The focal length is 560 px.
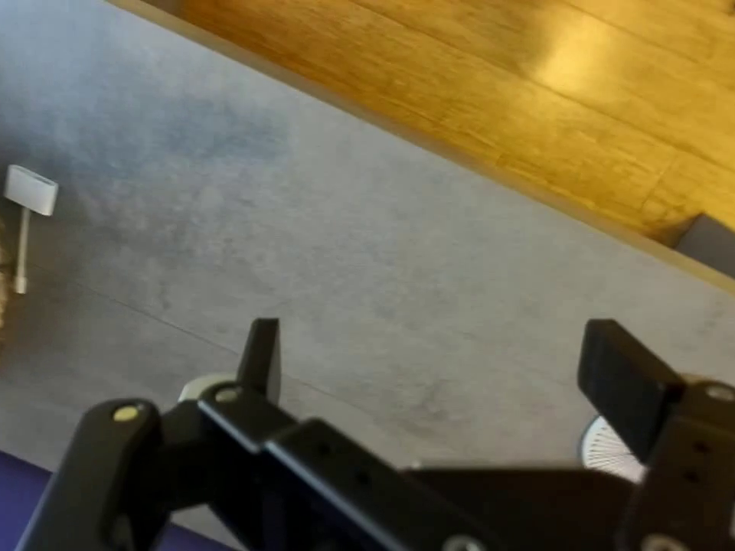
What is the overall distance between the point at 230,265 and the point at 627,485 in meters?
0.384

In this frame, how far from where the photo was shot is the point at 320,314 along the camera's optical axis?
458 mm

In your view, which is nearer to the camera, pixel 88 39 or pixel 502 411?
pixel 88 39

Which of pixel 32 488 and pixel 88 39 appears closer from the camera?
pixel 88 39

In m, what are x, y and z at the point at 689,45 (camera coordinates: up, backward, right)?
(0.420, -1.072, 0.584)

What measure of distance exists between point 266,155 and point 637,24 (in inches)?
37.04

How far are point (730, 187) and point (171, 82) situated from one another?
1.157m

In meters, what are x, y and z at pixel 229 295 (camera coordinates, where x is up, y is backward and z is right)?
(-0.017, -0.455, -0.114)

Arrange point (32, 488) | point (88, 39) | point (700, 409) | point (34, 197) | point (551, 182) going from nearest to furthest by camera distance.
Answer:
1. point (700, 409)
2. point (88, 39)
3. point (34, 197)
4. point (32, 488)
5. point (551, 182)

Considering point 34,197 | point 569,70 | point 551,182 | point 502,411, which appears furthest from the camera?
point 551,182

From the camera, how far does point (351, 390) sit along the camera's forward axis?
0.484 meters

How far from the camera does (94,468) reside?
9.0 centimetres

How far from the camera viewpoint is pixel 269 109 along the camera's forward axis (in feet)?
1.296

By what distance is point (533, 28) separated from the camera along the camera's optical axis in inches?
42.54

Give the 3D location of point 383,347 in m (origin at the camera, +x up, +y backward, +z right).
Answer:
(-0.060, -0.466, 0.013)

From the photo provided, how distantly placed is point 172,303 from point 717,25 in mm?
1093

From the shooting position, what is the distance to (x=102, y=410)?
0.104 meters

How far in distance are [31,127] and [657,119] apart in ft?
3.608

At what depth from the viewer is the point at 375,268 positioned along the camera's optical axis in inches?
17.28

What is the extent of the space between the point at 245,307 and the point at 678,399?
37.4 centimetres

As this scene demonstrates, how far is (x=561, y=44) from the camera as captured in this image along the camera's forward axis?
1089 millimetres

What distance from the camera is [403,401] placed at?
0.485m

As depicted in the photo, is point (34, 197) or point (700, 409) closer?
point (700, 409)
